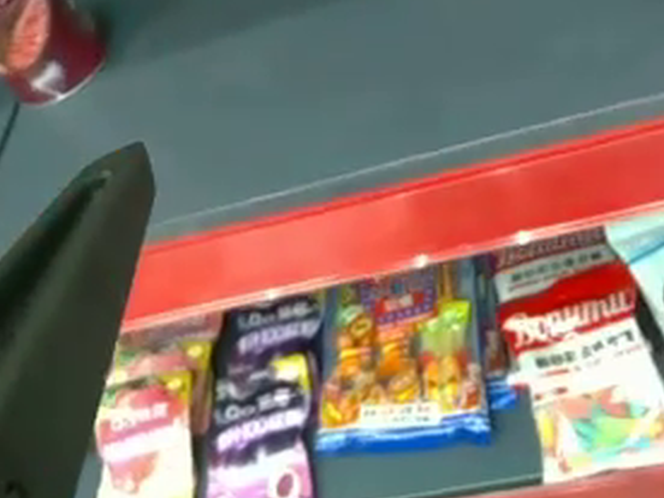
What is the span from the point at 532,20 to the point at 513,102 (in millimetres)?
55

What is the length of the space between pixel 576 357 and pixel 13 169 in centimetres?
45.5

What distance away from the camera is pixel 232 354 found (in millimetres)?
845

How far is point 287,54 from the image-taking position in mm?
428

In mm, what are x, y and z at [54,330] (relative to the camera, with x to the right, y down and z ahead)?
(-32, 9, 96)

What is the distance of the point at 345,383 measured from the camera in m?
0.744

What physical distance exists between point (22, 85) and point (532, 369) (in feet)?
1.486

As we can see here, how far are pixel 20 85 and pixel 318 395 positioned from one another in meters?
0.419

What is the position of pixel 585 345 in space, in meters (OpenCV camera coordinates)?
(0.217, 0.082, 0.661)

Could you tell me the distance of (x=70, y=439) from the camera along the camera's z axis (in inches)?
3.97

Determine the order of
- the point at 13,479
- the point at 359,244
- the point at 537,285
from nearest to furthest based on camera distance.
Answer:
1. the point at 13,479
2. the point at 359,244
3. the point at 537,285

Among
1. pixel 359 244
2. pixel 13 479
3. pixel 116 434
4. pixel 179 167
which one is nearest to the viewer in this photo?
pixel 13 479

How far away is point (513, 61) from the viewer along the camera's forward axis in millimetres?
352

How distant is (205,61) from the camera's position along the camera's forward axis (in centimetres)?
45.7

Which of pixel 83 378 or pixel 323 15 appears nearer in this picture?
pixel 83 378

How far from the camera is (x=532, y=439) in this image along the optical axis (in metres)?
0.672

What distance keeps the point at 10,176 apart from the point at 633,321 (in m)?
0.482

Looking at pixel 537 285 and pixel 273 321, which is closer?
pixel 537 285

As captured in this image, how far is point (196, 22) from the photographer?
488mm

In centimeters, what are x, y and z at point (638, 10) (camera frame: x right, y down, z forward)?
(13.8, -10.6, 33.9)

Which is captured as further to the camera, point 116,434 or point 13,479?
point 116,434

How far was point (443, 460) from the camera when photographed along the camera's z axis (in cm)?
69.5

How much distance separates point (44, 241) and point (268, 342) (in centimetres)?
72.9
